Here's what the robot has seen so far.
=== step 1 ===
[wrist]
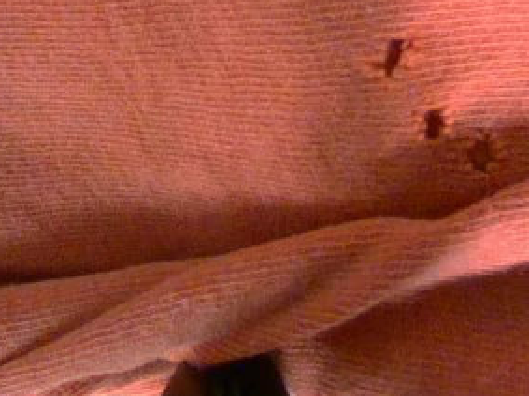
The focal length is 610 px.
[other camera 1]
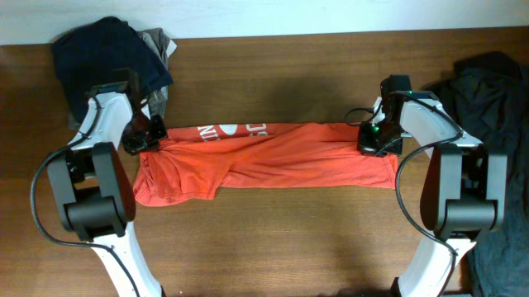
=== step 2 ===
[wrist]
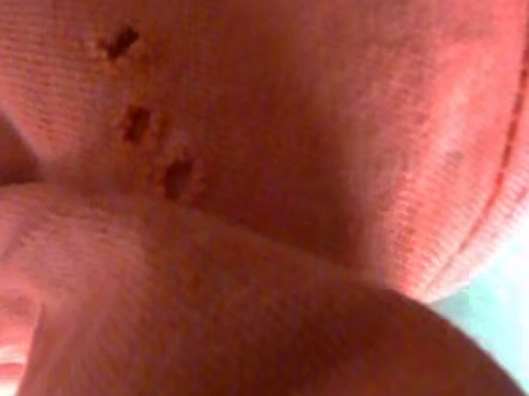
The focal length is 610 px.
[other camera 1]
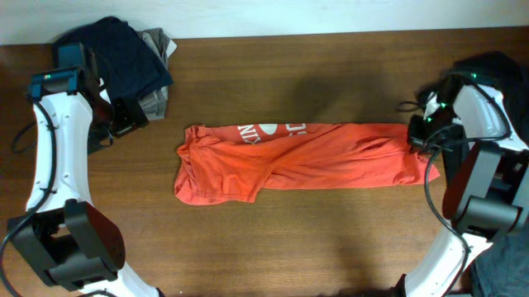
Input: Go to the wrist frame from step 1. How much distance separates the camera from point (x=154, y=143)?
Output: Somewhere near 8 cm.
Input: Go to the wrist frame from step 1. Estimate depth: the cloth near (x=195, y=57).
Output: 7 cm or so.
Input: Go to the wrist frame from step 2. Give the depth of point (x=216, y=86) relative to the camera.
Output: Its depth is about 11 cm.
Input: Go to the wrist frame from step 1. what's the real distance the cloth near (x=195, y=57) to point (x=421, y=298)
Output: About 4 cm.
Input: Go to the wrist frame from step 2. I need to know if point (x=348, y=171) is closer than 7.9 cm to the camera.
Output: no
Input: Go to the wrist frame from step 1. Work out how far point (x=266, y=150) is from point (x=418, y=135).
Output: I'd say 2 cm.
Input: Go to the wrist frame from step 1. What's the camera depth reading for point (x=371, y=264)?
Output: About 8 cm from the camera.
